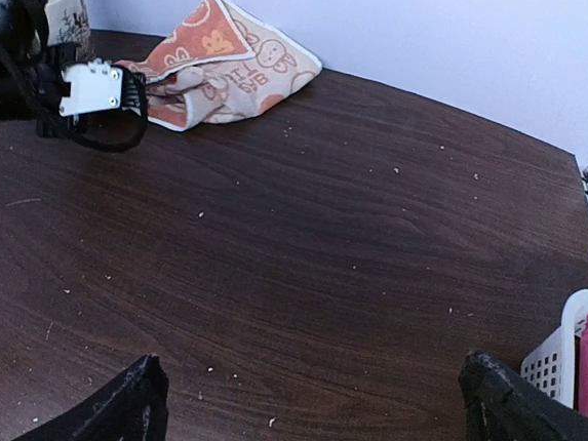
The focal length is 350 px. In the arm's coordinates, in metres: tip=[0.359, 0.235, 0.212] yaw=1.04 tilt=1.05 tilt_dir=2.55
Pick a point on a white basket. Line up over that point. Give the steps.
White basket: at (553, 359)
Going straight down, the gripper lands at: (289, 402)
Error right in the image ~ 0.214 m
Error up in the image ~ 0.005 m
Image right, in the arm's axes = (cos(yaw), sin(yaw)) = (cos(1.04), sin(1.04)) = (0.506, 0.862)
Image up, in the arm's axes = (-sin(yaw), cos(yaw)) = (-0.862, 0.506)
Move = error right * image right + error up * image up = 0.214 * (0.506, 0.862) + 0.005 * (-0.862, 0.506) = (0.104, 0.187) m
New position = tip + move = (0.359, 0.235) + (0.104, 0.187) = (0.463, 0.422) m
Distance to move = sqrt(0.104**2 + 0.187**2) = 0.214 m
Lined up already (within 0.02 m)? 0.214 >= 0.02, so no
